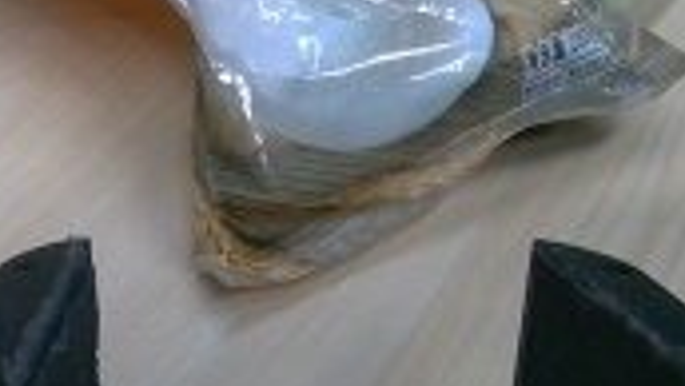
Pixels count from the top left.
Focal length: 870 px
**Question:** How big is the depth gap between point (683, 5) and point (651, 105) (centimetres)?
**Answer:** 4.5

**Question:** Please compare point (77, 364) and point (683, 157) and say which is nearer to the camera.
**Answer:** point (77, 364)

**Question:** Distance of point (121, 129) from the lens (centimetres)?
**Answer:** 23.1

